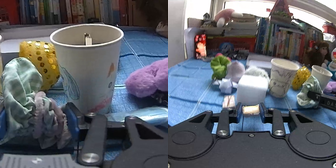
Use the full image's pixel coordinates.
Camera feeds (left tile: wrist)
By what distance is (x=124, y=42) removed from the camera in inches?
16.63

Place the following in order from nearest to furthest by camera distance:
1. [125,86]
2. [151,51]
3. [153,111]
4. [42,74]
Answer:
[153,111] → [42,74] → [125,86] → [151,51]

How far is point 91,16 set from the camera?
614 mm

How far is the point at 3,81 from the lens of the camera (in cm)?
13.2

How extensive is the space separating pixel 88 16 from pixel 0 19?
308 millimetres

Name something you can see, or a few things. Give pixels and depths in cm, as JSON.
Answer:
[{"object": "pale lilac scrunchie", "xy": [49, 118], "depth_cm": 14.7}, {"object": "taller white cup", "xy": [89, 72], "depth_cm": 16.9}, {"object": "green checked scrunchie", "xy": [20, 91], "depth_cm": 13.5}, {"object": "purple fluffy scrunchie", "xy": [156, 80], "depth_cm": 20.0}, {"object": "yellow sequinned scrunchie", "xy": [42, 64], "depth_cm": 23.4}]

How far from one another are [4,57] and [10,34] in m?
0.234

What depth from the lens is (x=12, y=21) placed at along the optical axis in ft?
1.800

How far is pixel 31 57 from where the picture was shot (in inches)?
9.14

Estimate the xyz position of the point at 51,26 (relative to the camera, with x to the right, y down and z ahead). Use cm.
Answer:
(-8.8, -16.0, 48.9)

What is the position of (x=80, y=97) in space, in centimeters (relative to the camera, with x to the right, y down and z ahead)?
(-0.3, 1.4, 18.8)

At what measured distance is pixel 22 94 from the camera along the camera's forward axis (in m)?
0.136

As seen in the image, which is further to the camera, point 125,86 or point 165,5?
point 165,5

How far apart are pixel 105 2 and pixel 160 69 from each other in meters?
0.458

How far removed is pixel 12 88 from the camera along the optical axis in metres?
0.132

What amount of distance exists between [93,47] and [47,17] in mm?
492

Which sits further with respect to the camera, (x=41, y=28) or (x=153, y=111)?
(x=41, y=28)

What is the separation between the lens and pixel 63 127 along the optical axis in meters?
0.156
